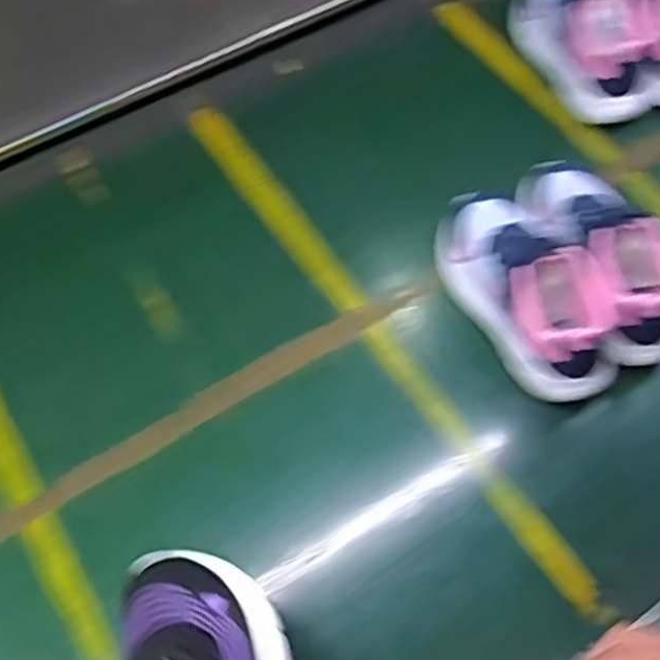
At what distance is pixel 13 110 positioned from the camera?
841 mm

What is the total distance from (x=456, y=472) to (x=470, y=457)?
1.9 centimetres

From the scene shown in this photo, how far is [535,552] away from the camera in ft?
1.830

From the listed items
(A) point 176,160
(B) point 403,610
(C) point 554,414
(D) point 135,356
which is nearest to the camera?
(B) point 403,610

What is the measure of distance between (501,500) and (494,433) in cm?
10.3

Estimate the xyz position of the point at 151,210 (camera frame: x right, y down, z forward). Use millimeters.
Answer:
(-186, -122, 775)

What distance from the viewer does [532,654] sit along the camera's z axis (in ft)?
1.702

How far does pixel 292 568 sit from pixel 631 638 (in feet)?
0.993

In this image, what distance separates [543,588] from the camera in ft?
1.744

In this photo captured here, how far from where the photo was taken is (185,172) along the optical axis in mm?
797

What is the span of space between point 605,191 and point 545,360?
0.666ft

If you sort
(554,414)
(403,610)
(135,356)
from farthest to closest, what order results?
(135,356)
(554,414)
(403,610)

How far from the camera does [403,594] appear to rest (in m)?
0.555

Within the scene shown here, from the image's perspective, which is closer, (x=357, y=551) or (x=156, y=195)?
(x=357, y=551)

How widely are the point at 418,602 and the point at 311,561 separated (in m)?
0.099

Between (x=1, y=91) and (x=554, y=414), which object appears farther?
(x=1, y=91)

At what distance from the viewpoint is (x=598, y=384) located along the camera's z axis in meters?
0.609

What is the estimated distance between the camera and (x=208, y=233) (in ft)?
2.511

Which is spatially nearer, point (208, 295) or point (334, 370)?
point (334, 370)

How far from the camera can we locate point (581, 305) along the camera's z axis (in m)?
0.606

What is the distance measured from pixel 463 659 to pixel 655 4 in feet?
2.365

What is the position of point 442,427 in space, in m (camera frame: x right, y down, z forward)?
(0.108, 0.094, 0.629)

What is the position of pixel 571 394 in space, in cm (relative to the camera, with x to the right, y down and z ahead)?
(22.7, 6.2, 61.1)
